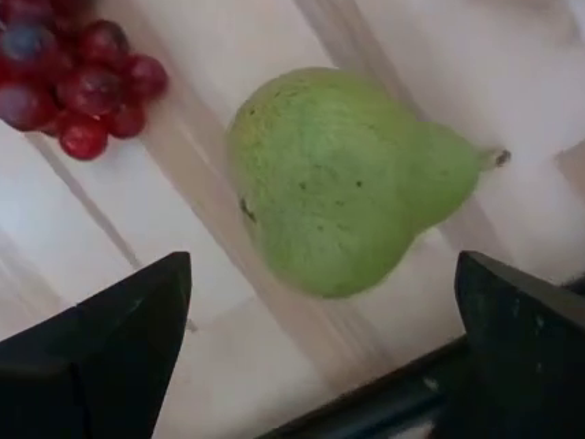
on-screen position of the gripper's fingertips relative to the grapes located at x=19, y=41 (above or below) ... below
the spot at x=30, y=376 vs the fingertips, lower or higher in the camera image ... lower
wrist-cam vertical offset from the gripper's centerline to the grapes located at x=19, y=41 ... up: 5.2 cm
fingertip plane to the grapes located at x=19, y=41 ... 5.2 cm
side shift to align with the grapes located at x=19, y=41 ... left: 9.4 cm
